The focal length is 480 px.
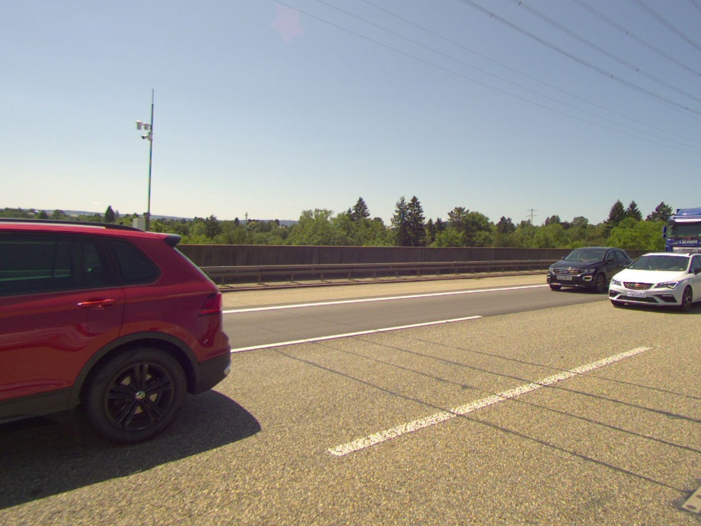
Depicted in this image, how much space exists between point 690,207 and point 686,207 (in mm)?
316

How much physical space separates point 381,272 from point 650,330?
45.1 feet

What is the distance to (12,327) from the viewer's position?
324 centimetres

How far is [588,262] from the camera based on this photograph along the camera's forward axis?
16.2 m

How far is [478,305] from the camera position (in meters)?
12.1

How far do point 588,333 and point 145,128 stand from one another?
534 inches

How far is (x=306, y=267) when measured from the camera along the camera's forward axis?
17893 millimetres

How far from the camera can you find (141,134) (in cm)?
1477

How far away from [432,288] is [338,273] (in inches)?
179

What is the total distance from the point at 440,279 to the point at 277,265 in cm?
794

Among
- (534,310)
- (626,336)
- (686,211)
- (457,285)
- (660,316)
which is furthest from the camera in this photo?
(686,211)

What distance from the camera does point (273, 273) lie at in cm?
1705

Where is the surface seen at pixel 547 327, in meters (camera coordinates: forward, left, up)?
(8.94, -3.69, -1.15)

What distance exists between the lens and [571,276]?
1626 cm

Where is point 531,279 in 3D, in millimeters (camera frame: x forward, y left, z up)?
(22032, -8349, -732)

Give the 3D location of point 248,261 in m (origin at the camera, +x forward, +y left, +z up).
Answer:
(17.74, 3.69, 0.06)

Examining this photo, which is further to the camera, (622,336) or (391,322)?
(391,322)

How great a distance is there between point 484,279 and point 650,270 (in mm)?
10054

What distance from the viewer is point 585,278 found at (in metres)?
16.0

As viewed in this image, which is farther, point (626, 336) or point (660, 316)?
point (660, 316)

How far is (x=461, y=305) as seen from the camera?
39.6ft

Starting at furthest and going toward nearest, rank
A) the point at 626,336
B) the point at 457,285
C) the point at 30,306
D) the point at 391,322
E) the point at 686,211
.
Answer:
1. the point at 686,211
2. the point at 457,285
3. the point at 391,322
4. the point at 626,336
5. the point at 30,306

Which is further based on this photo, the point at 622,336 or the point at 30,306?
the point at 622,336
